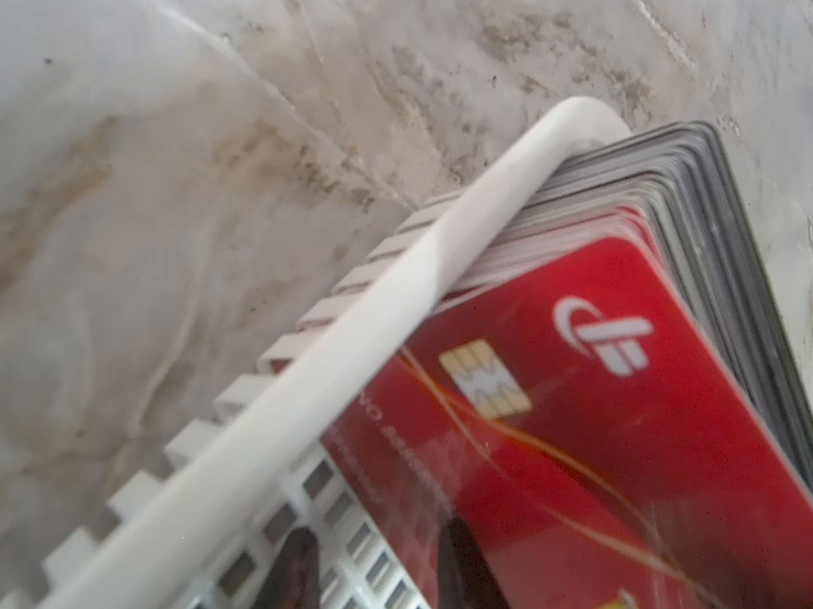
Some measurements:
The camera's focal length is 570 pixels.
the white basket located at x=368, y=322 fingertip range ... 5.1 centimeters
